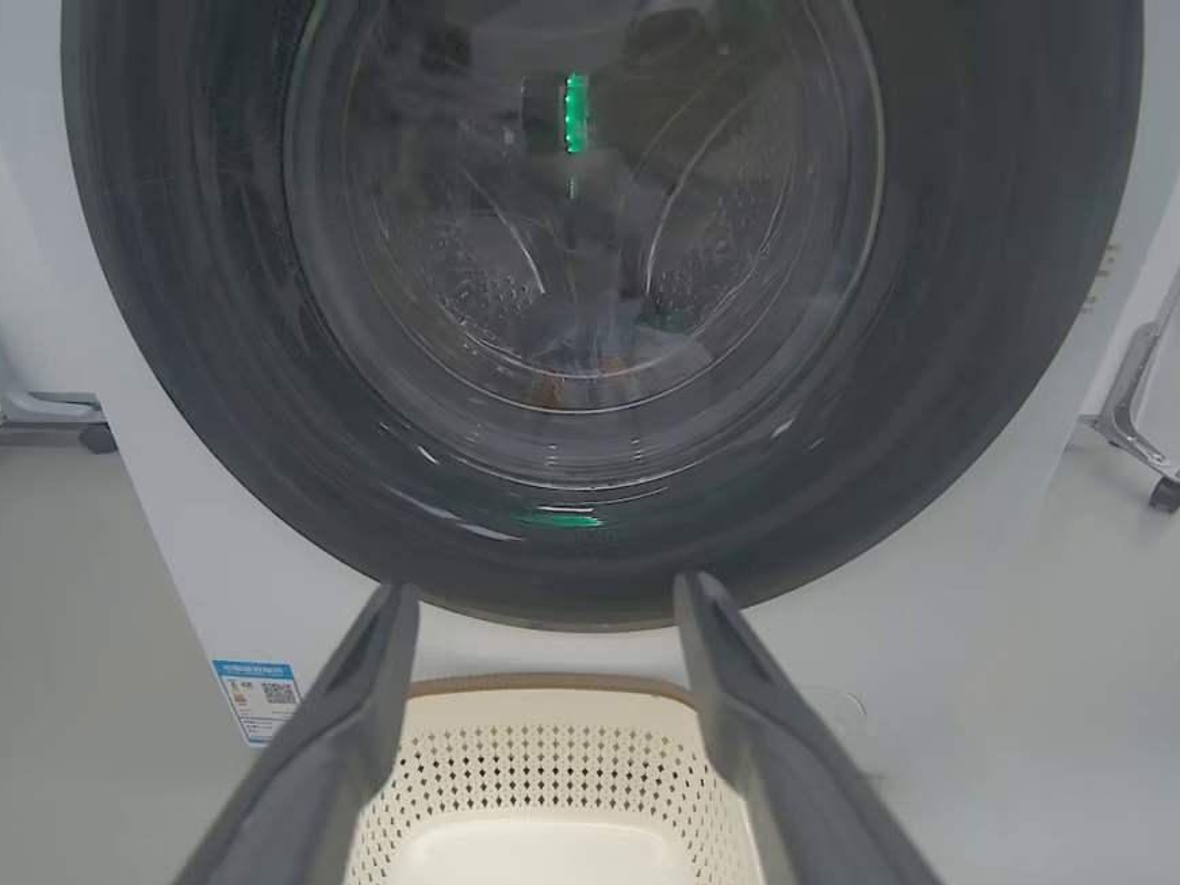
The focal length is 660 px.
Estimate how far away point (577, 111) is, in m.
0.327
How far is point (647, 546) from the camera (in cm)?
38.7
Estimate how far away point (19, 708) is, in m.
0.561
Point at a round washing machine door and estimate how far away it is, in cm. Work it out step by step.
Location: (207, 340)
Edges: (123, 315), (1073, 315)
Size in pixels = 1073 - 123 = 950 px
True size ≈ 43.9 cm
Distance = focal length × true size / size in pixels = 660 × 43.9 / 950 = 30.5 cm
